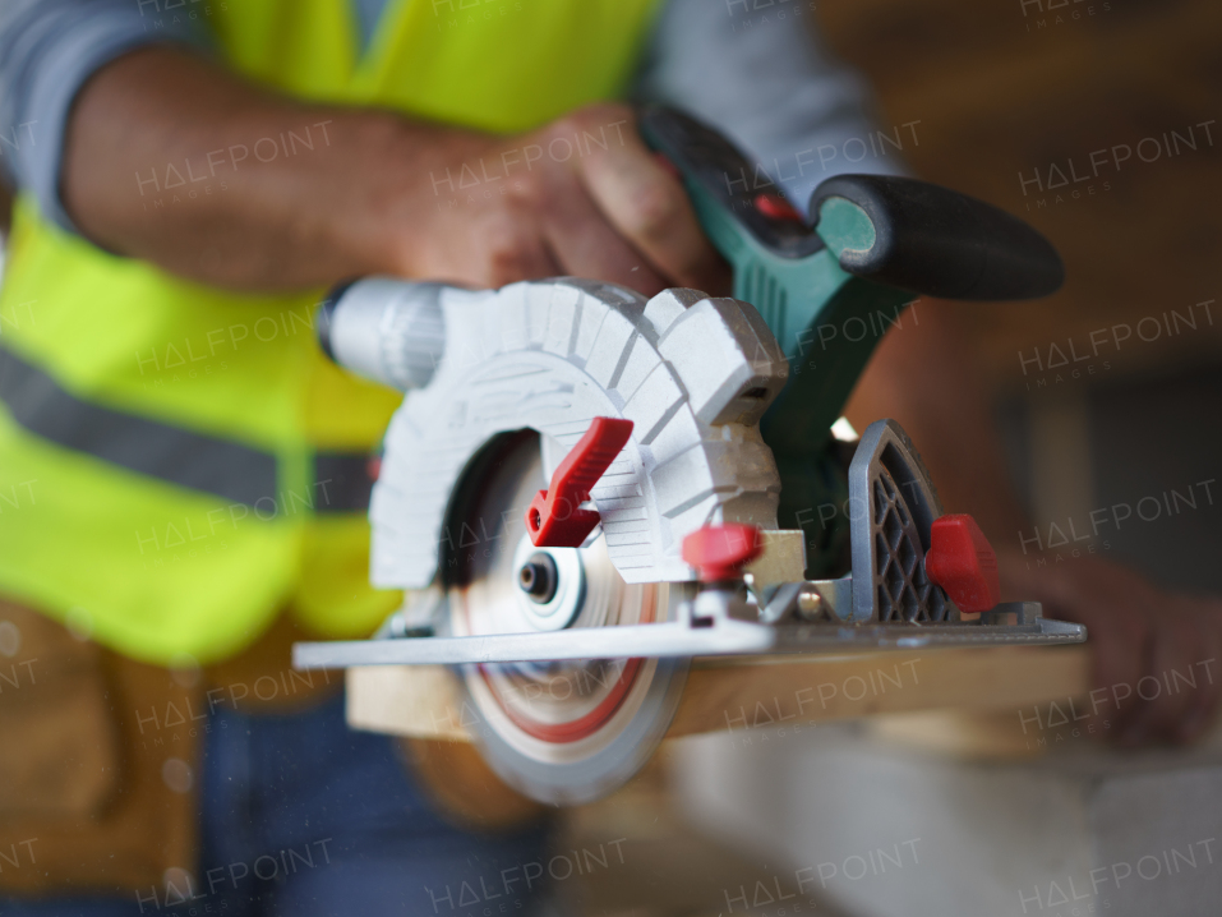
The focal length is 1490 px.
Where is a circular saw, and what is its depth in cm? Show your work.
Position in the image: (673, 466)
Endpoints: (300, 663), (1052, 250)
Size in pixels = √((1052 − 300)² + (663 − 250)²) = 858 px
Real size ≈ 30.1 cm
Depth = focal length × real size / size in pixels = 1490 × 30.1 / 858 = 52.3 cm
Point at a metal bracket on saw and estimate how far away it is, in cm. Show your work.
Position in the image: (704, 635)
Endpoints: (298, 654), (1083, 629)
Size in pixels = √((1083 − 298)² + (654 − 629)²) = 785 px
Real size ≈ 24.9 cm
Depth = focal length × real size / size in pixels = 1490 × 24.9 / 785 = 47.3 cm
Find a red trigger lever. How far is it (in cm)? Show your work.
Position in the image: (576, 487)
Endpoints: (540, 547), (616, 419)
Size in pixels = √((616 − 540)² + (547 − 419)²) = 149 px
Real size ≈ 4.8 cm
Depth = focal length × real size / size in pixels = 1490 × 4.8 / 149 = 48.0 cm
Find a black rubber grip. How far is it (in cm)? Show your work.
Position in the image: (941, 243)
Endpoints: (814, 199), (1061, 279)
Size in pixels = √((1061 − 814)² + (279 − 199)²) = 260 px
Real size ≈ 8.8 cm
Depth = focal length × real size / size in pixels = 1490 × 8.8 / 260 = 50.4 cm
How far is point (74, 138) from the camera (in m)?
0.62
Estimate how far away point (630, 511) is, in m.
0.49
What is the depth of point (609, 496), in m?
0.50
